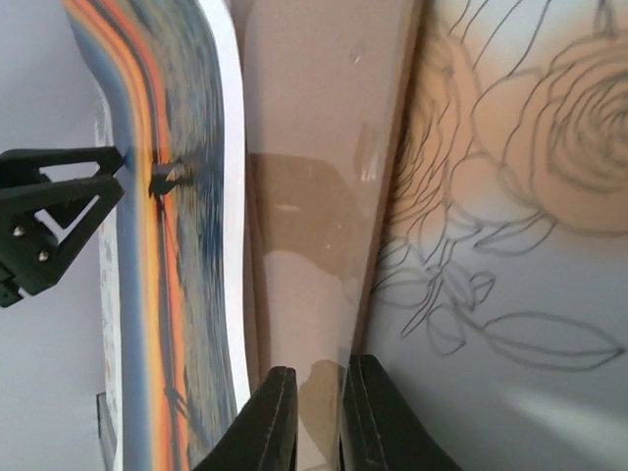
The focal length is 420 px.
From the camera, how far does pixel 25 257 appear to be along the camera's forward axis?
0.831 ft

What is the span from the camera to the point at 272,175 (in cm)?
12.3

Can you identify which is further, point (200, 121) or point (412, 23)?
point (200, 121)

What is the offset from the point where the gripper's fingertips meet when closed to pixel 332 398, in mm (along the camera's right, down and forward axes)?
(4, 8, 14)

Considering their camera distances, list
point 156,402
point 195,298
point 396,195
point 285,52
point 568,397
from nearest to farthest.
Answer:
point 568,397
point 396,195
point 285,52
point 195,298
point 156,402

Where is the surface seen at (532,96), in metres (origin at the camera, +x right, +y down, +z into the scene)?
(0.033, -0.021, 0.063)

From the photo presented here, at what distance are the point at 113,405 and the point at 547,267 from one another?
0.557 metres

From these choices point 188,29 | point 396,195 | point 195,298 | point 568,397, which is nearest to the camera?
point 568,397

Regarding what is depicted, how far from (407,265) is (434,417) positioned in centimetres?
3.1

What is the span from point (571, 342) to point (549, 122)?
3.2 centimetres

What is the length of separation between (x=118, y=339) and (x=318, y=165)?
408mm

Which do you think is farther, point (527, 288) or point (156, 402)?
point (156, 402)

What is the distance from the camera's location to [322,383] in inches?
4.38

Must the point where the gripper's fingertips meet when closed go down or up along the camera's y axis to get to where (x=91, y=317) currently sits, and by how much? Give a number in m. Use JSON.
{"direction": "down", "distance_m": 0.083}

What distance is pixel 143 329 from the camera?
285 millimetres

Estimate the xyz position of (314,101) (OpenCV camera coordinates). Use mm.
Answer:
(0, -33, 103)

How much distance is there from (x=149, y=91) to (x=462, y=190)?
0.196 m

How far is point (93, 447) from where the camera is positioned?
2.226ft

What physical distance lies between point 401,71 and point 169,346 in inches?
7.84

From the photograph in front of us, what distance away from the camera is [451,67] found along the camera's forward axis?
7.4cm

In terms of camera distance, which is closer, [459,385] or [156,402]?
[459,385]

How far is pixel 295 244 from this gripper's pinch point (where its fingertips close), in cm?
3.9

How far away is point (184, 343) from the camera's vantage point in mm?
202

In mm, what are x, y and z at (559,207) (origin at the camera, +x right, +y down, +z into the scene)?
(35, -4, 61)

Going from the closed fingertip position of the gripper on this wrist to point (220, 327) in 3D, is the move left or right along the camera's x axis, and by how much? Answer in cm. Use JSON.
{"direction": "left", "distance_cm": 3.4}

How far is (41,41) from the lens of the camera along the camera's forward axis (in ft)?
1.507

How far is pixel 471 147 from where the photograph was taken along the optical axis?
7.2 cm
